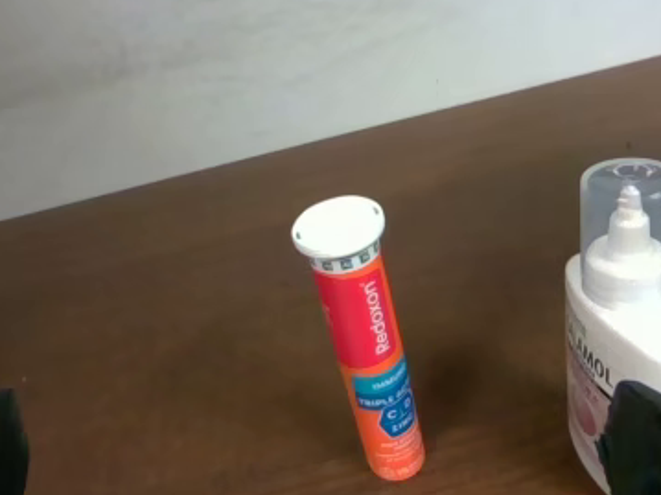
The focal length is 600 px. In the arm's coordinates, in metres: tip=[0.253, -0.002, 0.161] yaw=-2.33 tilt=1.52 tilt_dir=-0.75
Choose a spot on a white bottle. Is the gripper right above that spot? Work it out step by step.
White bottle: pixel (632, 332)
Going straight down, the gripper lands: below the picture
Offset right in the picture ~ 0.089 m
Offset up in the picture ~ 0.087 m
Picture right, in the arm's axes = (cos(yaw), sin(yaw)) = (cos(-2.33), sin(-2.33)) = (-0.688, -0.725)
Picture up, in the arm's axes = (-sin(yaw), cos(yaw)) = (0.725, -0.688)
Move = offset right * picture right + offset up * picture up = 0.089 * (-0.688, -0.725) + 0.087 * (0.725, -0.688) = (0.002, -0.124) m
Goal = tip + move = (0.253, -0.002) + (0.002, -0.124) = (0.255, -0.126) m
Distance to move = sqrt(0.002**2 + (-0.124)**2) = 0.124 m
Lined up (within 0.02 m)? 0.124 >= 0.02, so no
